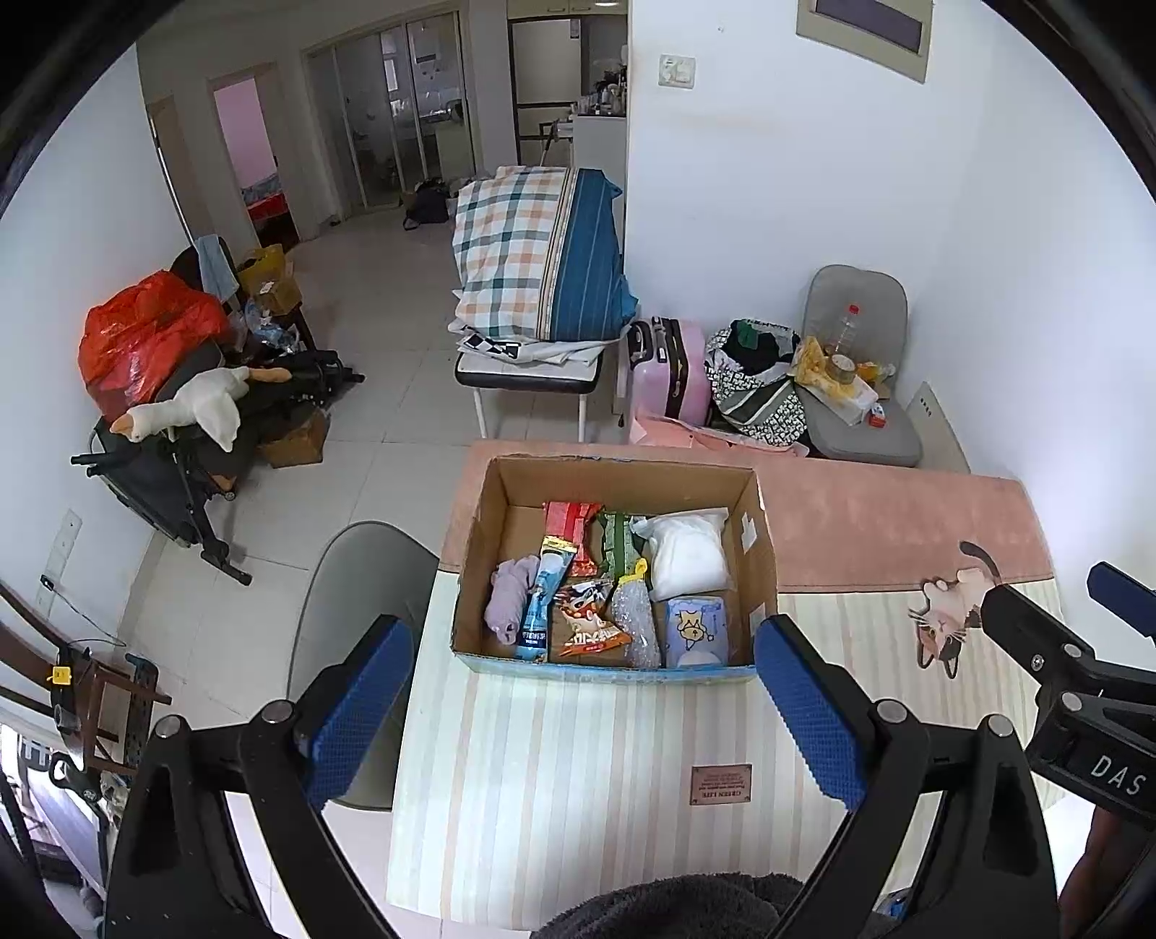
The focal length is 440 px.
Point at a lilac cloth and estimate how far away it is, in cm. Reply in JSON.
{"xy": [508, 598], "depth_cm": 50.5}
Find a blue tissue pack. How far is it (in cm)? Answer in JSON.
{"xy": [696, 627], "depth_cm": 49.3}
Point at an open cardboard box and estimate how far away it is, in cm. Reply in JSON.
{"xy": [757, 569], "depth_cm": 49.5}
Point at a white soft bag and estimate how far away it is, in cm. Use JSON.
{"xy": [688, 552], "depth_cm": 51.8}
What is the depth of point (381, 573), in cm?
53.2
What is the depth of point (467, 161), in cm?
307.4
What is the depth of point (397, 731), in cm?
47.3
